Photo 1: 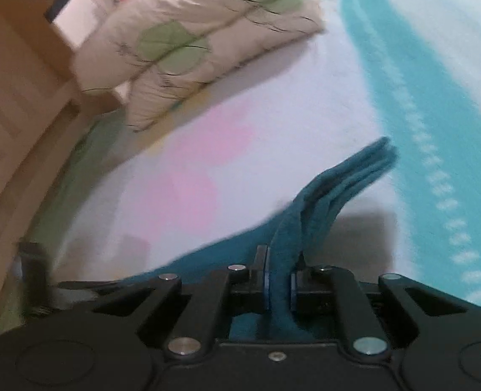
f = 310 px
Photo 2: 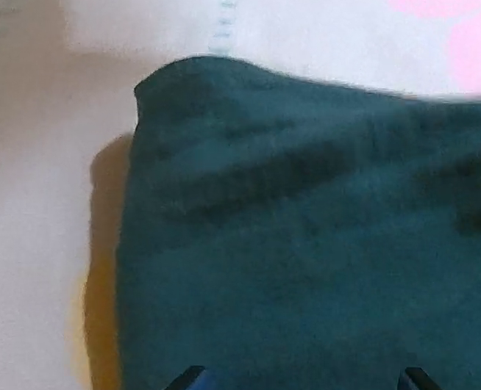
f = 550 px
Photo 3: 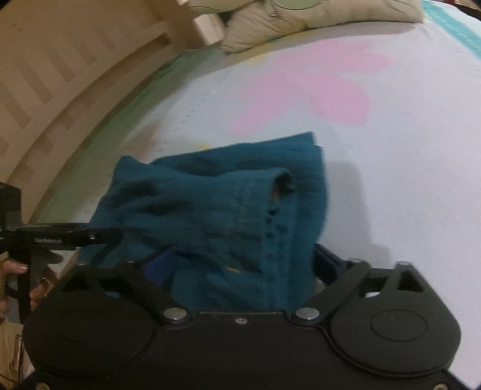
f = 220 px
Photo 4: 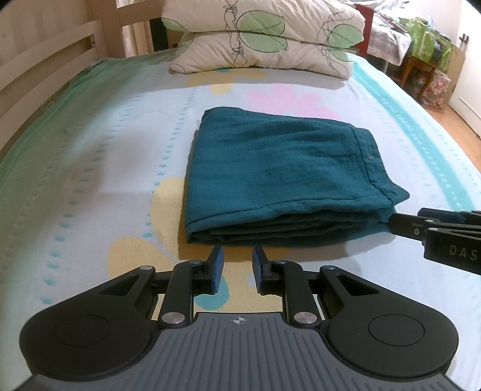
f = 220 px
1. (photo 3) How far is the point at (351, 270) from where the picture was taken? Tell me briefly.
The camera is 7.9 cm from the point at (351, 270).
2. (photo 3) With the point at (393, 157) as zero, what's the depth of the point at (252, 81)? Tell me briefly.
The gap is 20.1 cm.
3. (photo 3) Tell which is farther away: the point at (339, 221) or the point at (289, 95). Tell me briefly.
The point at (289, 95) is farther.
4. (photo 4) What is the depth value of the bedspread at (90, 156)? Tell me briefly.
Estimated at 35.7 cm.
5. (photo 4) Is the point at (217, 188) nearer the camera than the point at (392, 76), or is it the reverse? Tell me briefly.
The point at (217, 188) is closer to the camera.
